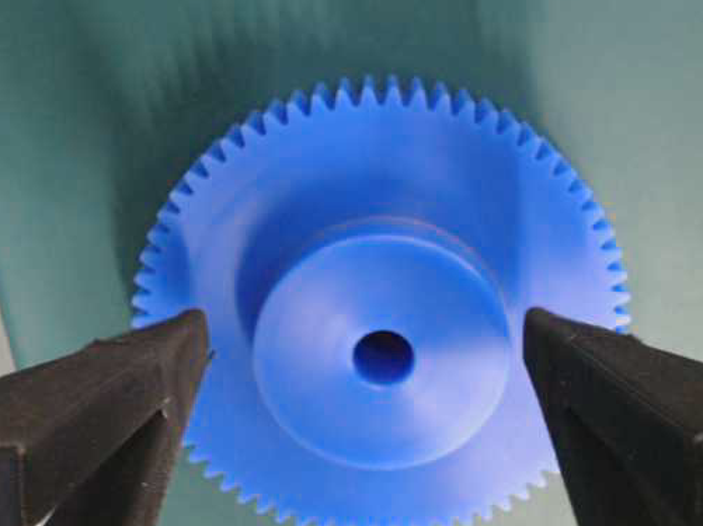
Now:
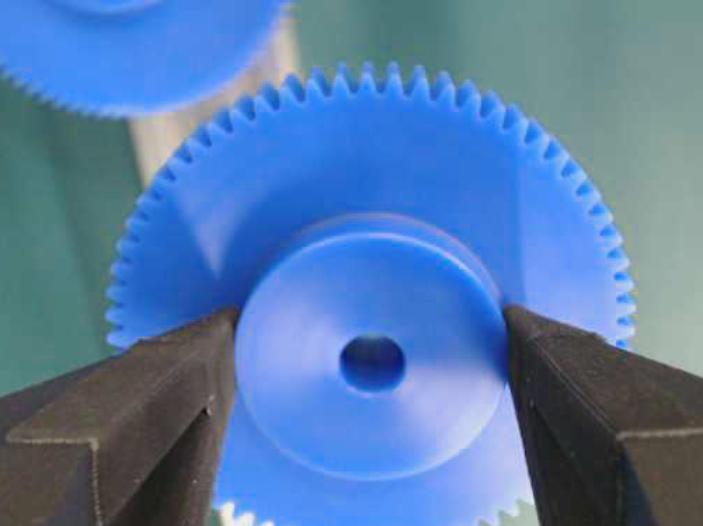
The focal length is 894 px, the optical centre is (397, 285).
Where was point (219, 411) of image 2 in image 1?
moved
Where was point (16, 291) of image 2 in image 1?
out of view
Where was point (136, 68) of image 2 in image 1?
out of view
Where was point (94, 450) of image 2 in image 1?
on the gripper
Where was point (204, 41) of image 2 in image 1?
out of view
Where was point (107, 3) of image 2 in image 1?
out of view
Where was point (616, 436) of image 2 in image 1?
on the gripper
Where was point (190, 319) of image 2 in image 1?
moved
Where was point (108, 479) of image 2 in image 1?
on the gripper
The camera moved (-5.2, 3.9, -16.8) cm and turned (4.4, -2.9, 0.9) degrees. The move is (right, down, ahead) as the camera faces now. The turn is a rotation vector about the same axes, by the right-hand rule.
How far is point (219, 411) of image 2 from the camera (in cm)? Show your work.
Match in image 1: it moved, so can't triangulate
Depth by eye ≈ 15.8 cm
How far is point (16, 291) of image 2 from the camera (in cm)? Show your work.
Match in image 1: out of view, so can't triangulate
Depth by eye ≈ 37.9 cm
